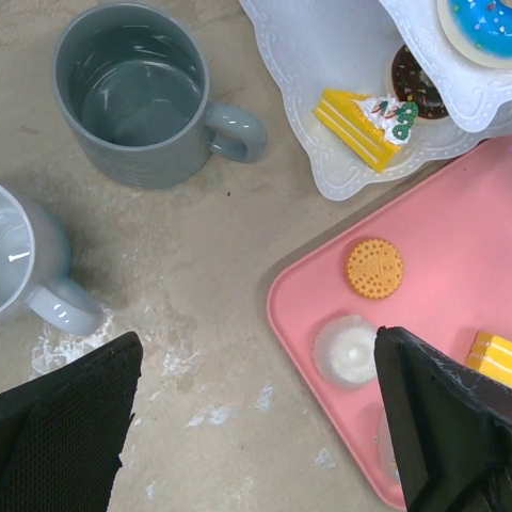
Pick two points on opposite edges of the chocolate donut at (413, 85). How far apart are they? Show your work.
Real size: about 5.7 cm
Edge pixels: (393, 60), (435, 119)
Size in the image = sqrt((435 - 393)^2 + (119 - 60)^2) = 72 px
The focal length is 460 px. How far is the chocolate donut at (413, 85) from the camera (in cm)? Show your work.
Depth = focal length * real size / size in the image = 460 * 5.7 / 72 = 36.4 cm
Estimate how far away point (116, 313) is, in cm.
33.8
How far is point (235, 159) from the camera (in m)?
0.34
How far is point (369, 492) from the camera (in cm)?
36.7
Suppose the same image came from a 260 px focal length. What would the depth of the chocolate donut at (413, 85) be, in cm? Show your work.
Depth = focal length * real size / size in the image = 260 * 5.7 / 72 = 20.6 cm
